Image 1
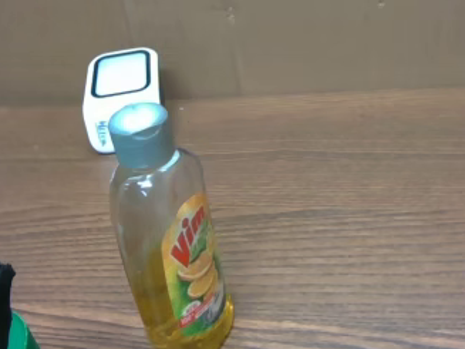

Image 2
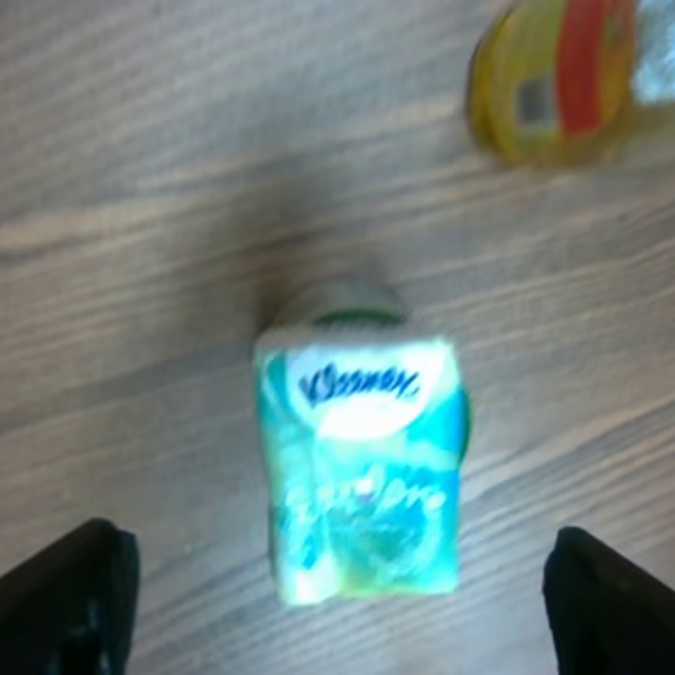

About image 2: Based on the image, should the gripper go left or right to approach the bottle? Right.
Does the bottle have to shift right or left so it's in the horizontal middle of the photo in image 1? Right.
